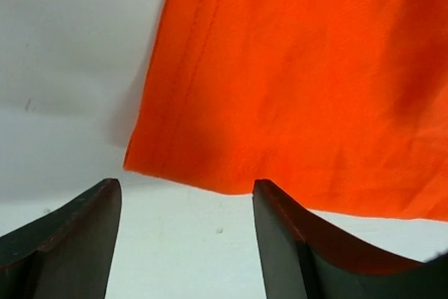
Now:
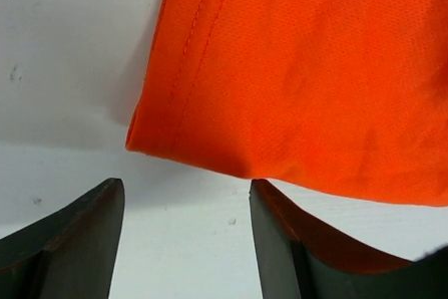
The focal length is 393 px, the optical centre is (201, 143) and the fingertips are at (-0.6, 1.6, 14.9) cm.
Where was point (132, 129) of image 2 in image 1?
[129, 150]
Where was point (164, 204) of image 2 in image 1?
[158, 207]
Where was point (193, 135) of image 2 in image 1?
[182, 155]
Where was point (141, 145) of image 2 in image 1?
[137, 165]
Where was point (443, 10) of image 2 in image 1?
[396, 52]
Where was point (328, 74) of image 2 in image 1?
[300, 104]
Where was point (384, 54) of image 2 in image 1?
[348, 87]
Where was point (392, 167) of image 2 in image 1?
[360, 184]
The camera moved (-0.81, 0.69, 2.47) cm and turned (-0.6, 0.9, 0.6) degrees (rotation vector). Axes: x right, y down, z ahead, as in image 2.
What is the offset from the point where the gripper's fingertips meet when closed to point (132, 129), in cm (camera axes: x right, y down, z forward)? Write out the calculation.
Match in image 1: (129, 150)
Lens distortion: small
Without the rotation = (129, 150) rotated by (0.6, -0.9, -0.6) degrees = (123, 147)
Shift in y = 147 - 129 = 18 px
Pixels from centre = 147 - 143 = 4 px
Depth = (focal length * move down - pixels from centre * move ahead) / shift = (393 * 0.69 - 4 * 2.47) / 18 = (271.17 - 9.88) / 18 = 261.29 / 18 = 14.5 cm
Right of the camera = (x - centre x) * depth / focal length = (132 - 201) * 14.5 / 393 = -2.5 cm
Down from the camera = (y - centre y) * depth / focal length = (129 - 143) * 14.5 / 393 = -0.5 cm
Offset = (right, down, depth) - fingertips = (-2.5, -0.5, 14.5) - (-0.6, 1.6, 14.9) = (-1.9, -2.1, -0.4) cm
Would closing now pinch that exact spot? maybe
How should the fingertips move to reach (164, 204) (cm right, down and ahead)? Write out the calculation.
Match in image 1: (158, 207)
Lens distortion: too large to triangulate
Estimated depth ≈ 18.5 cm
Right of the camera = (x - centre x) * depth / focal length = (164 - 201) * 18.5 / 393 = -1.7 cm
Down from the camera = (y - centre y) * depth / focal length = (204 - 143) * 18.5 / 393 = 2.9 cm
Offset = (right, down, depth) - fingertips = (-1.7, 2.9, 18.5) - (-0.6, 1.6, 14.9) = (-1.1, 1.3, 3.6) cm
Would closing now pinch that exact spot? no
